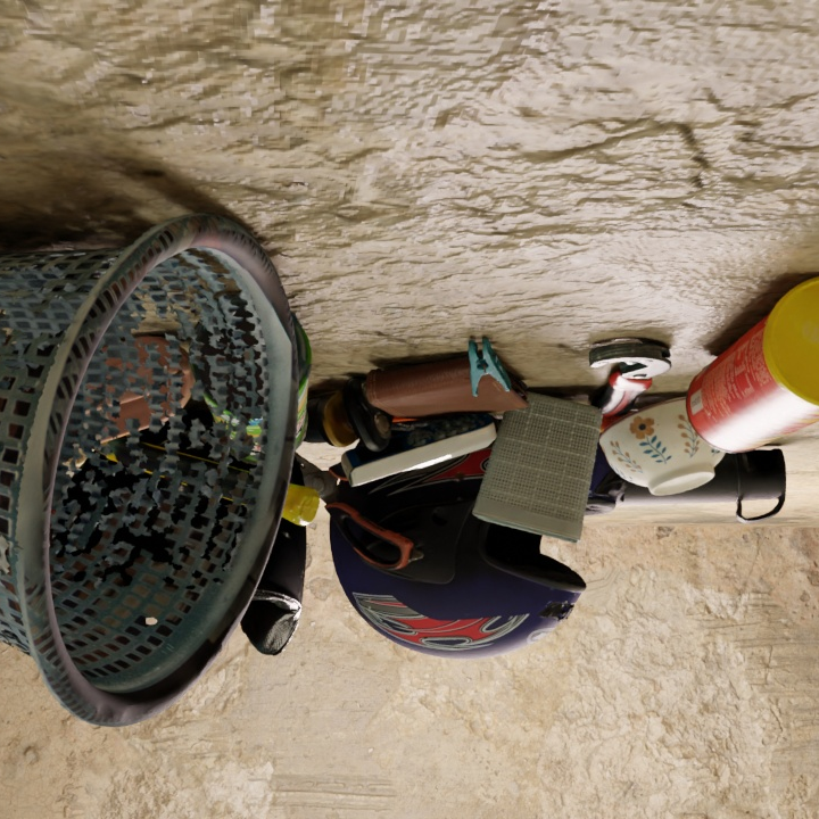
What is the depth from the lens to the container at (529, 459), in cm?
88.7
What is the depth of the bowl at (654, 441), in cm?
92.1
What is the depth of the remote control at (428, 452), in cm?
84.4
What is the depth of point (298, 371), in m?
0.656
